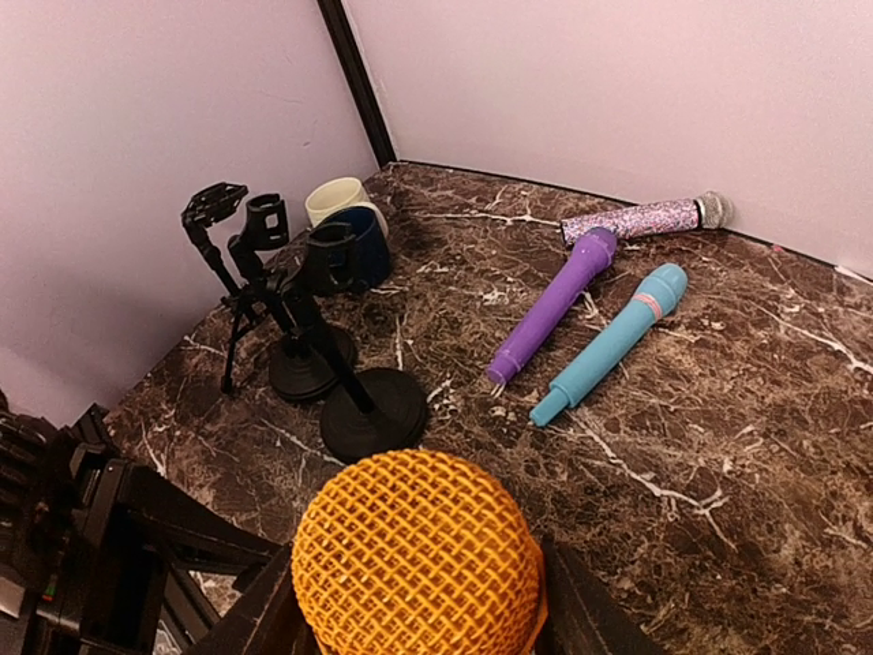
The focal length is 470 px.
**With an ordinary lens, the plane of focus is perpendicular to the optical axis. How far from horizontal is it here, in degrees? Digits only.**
45

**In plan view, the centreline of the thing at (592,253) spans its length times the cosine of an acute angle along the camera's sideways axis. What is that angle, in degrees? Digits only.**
45

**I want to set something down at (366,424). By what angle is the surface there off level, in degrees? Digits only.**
4

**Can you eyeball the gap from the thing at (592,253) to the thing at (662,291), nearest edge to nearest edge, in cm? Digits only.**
4.2

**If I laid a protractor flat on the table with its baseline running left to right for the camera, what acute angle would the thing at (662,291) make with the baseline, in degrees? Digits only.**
35

